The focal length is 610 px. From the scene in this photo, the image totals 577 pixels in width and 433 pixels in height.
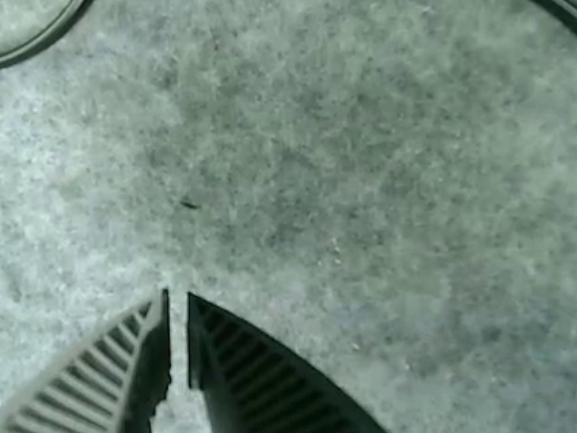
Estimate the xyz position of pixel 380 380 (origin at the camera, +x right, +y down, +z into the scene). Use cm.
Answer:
(2.1, 3.7, 14.2)

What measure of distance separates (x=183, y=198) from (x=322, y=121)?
0.114ft

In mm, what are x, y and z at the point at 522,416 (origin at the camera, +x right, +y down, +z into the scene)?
(52, 45, 143)

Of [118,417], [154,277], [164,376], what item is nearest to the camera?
[118,417]

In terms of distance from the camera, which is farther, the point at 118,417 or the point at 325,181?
the point at 325,181

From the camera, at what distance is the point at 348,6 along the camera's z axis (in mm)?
127

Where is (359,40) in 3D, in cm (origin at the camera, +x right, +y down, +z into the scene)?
(1.5, -3.7, 12.9)

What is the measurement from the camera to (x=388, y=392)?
0.467ft

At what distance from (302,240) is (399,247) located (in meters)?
0.02

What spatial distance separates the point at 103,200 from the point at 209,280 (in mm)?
30

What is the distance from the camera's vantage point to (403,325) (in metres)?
0.14

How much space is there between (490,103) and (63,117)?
0.09m

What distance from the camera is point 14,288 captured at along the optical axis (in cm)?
13.9

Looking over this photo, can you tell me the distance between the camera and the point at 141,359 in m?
0.10

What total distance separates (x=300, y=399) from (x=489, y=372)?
0.06m

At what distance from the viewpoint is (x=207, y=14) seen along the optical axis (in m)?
0.13

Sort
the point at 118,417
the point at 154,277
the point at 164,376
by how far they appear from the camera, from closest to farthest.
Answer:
1. the point at 118,417
2. the point at 164,376
3. the point at 154,277

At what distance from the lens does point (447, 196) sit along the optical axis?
13.4 centimetres

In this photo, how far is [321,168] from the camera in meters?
0.13

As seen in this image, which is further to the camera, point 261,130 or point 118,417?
point 261,130

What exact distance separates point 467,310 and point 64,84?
10.1cm

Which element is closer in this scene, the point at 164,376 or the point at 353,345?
the point at 164,376

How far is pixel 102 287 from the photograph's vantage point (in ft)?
0.45
